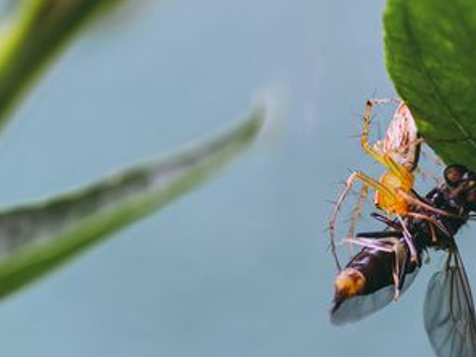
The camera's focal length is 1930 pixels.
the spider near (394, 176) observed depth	15.8 centimeters
